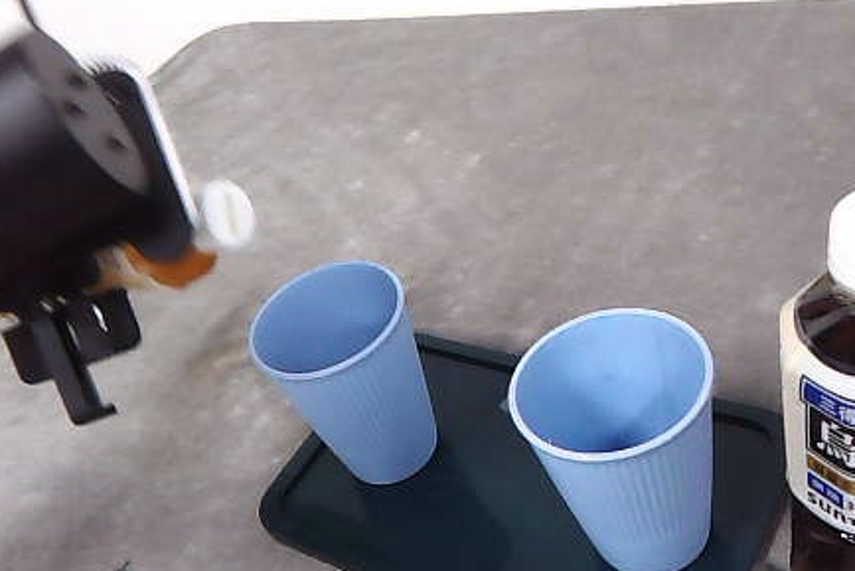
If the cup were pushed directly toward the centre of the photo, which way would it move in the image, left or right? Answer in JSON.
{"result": "left"}
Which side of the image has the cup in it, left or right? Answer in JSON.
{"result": "right"}
